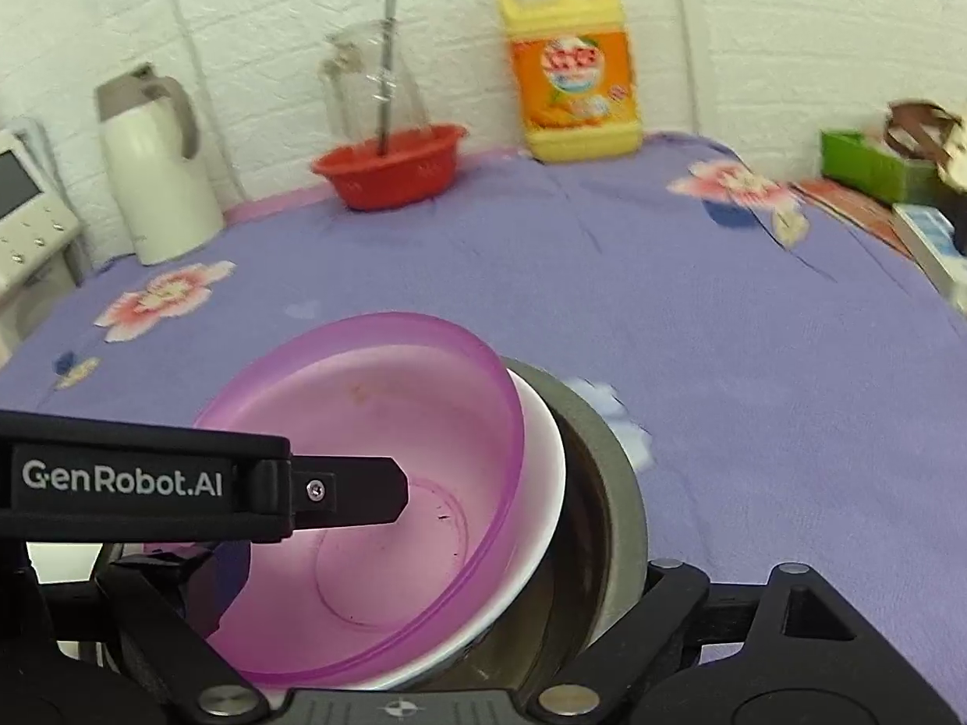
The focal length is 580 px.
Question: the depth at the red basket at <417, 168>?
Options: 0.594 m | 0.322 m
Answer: 0.594 m

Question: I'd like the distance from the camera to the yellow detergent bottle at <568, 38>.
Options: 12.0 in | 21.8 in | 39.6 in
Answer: 21.8 in

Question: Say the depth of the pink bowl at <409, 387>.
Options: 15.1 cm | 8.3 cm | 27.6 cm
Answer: 15.1 cm

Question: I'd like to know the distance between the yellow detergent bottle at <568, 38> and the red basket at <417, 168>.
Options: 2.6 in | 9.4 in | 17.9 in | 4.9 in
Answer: 9.4 in

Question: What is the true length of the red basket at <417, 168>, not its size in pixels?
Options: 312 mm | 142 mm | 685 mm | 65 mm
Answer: 142 mm

